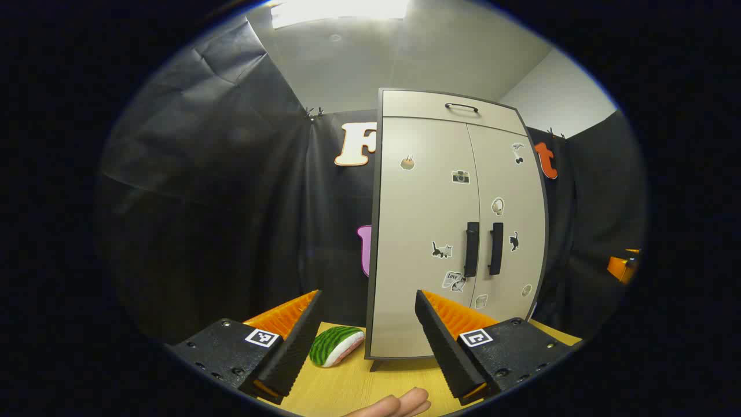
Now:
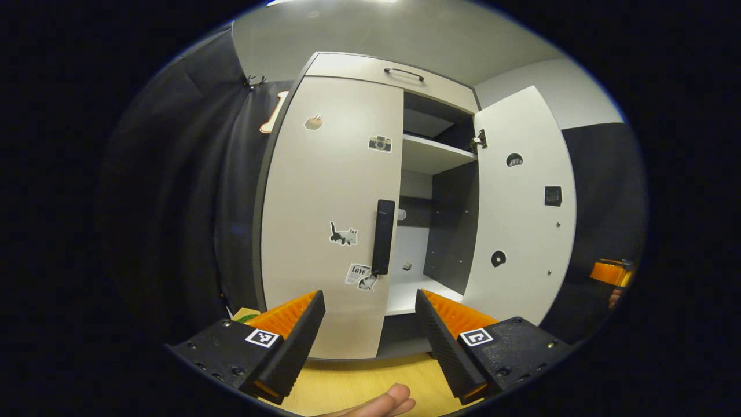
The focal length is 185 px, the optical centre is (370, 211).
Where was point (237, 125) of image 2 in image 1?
[309, 157]
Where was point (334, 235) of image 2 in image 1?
[435, 251]
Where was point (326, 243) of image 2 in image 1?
[429, 258]
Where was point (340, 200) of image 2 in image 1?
[438, 224]
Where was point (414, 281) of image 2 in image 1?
hidden
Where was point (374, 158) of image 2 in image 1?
[458, 189]
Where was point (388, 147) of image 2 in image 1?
[466, 179]
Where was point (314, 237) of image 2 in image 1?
[419, 253]
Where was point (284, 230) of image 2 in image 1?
[396, 250]
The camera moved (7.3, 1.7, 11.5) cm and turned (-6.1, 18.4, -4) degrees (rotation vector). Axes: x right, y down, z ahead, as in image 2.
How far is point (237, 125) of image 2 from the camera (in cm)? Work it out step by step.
Same point in image 1: (309, 157)
Lens distortion: too large to triangulate
Depth by eye ~ 65.6 cm
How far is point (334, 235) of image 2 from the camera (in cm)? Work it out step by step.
Same point in image 1: (435, 251)
Lens distortion: too large to triangulate
Depth by eye ~ 32.3 cm
